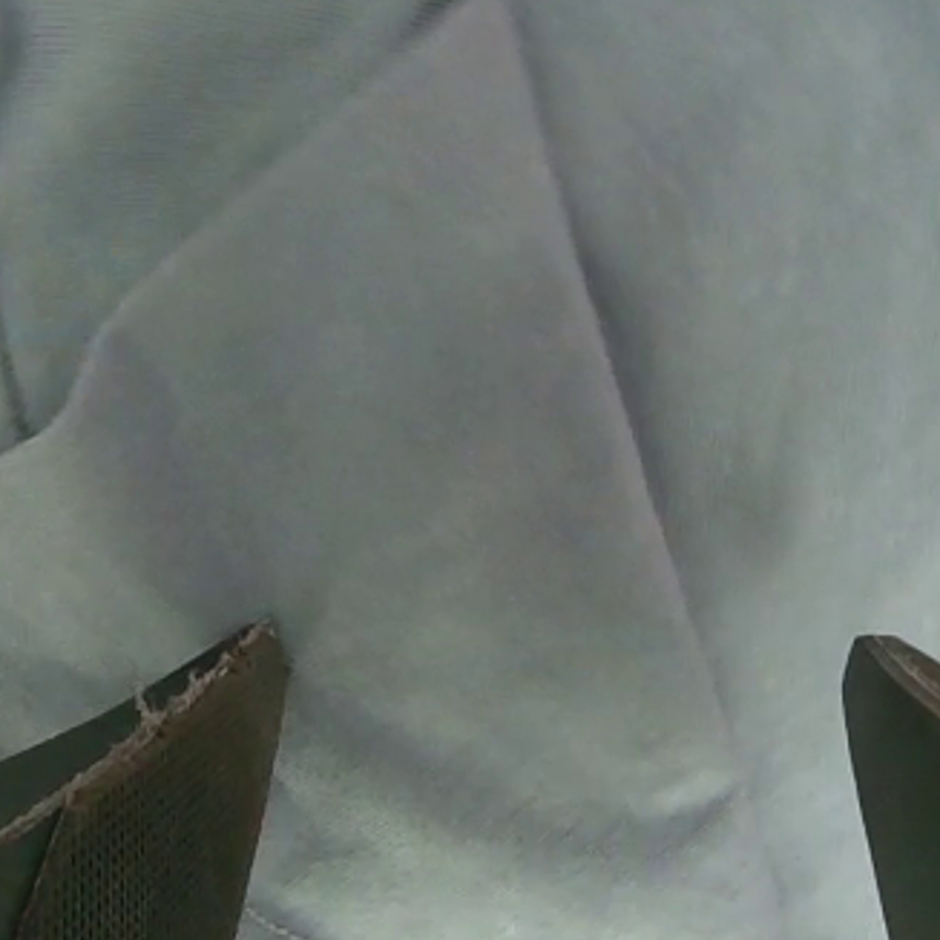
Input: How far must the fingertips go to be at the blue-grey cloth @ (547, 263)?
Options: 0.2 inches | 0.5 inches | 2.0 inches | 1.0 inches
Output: 2.0 inches
